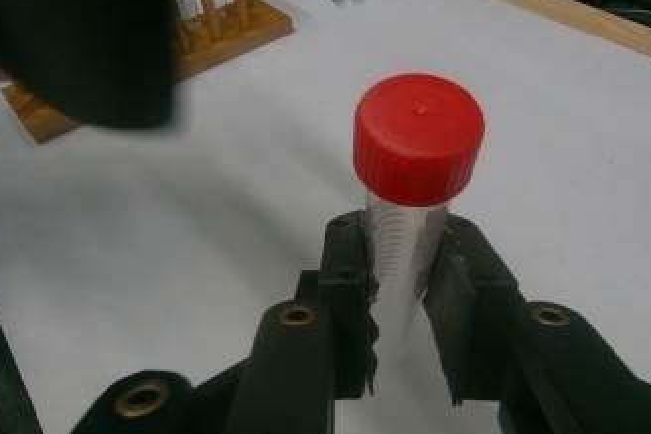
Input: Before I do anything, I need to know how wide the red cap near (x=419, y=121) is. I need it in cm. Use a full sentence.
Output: The real width of the red cap near (x=419, y=121) is roughly 1.6 centimetres.
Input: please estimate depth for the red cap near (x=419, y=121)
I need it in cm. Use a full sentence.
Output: The red cap near (x=419, y=121) has a depth from the camera of 5.7 centimetres.
